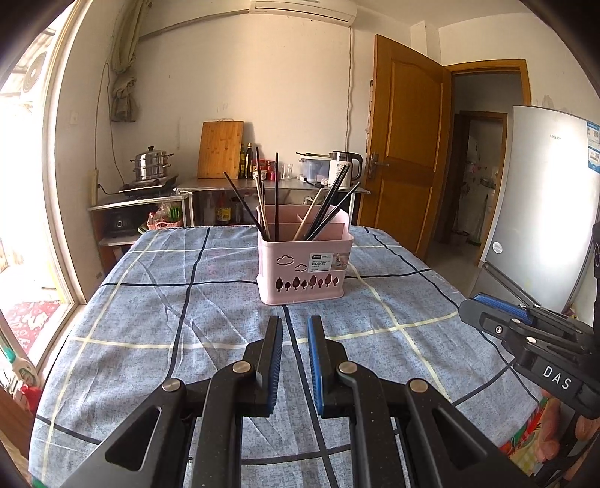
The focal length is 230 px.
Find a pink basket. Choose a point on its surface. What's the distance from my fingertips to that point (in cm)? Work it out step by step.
Where the fingertips would meet: at (296, 323), depth ≈ 13.1 cm
Pink basket: at (299, 271), depth ≈ 36.0 cm
Forward = object depth - fingertip depth = 36.0 - 13.1 = 22.9 cm
Right of the fingertips ≈ 0.3 cm
Down from the fingertips ≈ -2.1 cm
Straight-line distance = sqrt(forward^2 + right^2 + down^2) = sqrt(22.9^2 + 0.3^2 + (-2.1)^2) = 23.0 cm
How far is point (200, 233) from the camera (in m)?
0.607
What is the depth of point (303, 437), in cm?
18.0
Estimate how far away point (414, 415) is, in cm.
5.4
